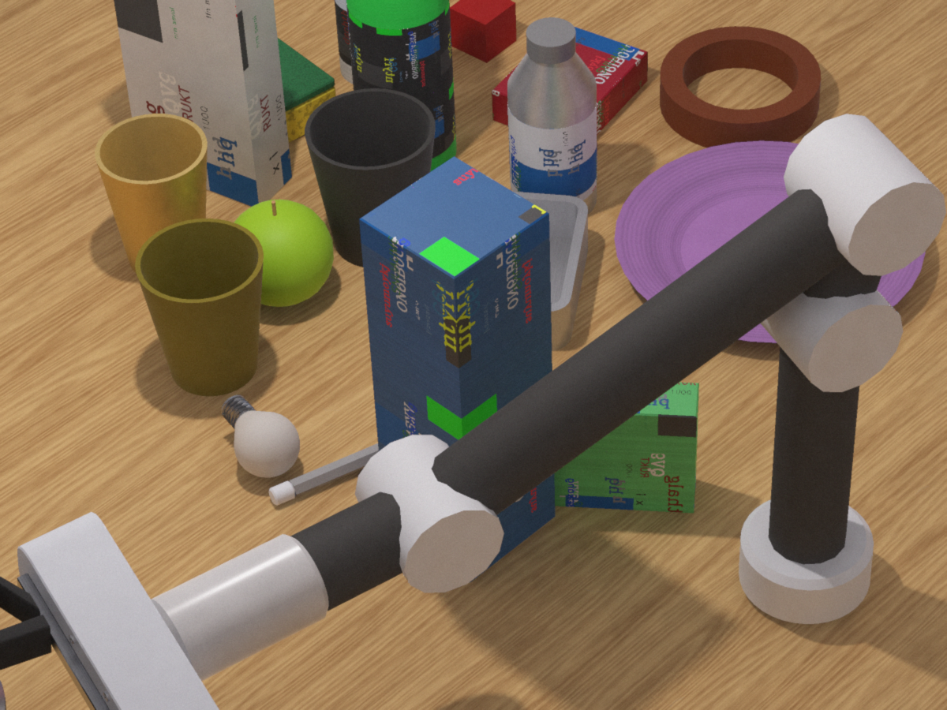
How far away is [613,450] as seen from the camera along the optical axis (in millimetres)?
1461

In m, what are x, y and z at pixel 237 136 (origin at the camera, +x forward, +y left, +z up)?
(1.662, 0.148, 0.137)

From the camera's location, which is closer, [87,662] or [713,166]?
[87,662]

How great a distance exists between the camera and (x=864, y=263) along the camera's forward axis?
1.259 metres

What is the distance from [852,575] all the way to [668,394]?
140 millimetres

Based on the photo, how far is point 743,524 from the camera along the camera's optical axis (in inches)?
56.68

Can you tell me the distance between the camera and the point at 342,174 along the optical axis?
1.589 meters

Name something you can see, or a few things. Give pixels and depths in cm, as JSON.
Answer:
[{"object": "bulb", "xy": [261, 438], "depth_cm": 149.6}]

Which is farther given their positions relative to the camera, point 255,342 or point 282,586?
point 255,342

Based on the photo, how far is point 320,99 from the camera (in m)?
1.741

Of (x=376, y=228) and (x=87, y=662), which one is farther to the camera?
(x=376, y=228)

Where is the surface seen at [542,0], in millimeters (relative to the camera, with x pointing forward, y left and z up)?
(1852, -48, 247)

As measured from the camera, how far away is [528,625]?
1.433 meters

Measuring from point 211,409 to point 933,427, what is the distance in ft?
1.382

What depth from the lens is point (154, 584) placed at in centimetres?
146.4

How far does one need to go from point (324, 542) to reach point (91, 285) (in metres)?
0.420

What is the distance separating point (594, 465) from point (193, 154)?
343mm

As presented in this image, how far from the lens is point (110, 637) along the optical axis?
4.079 ft
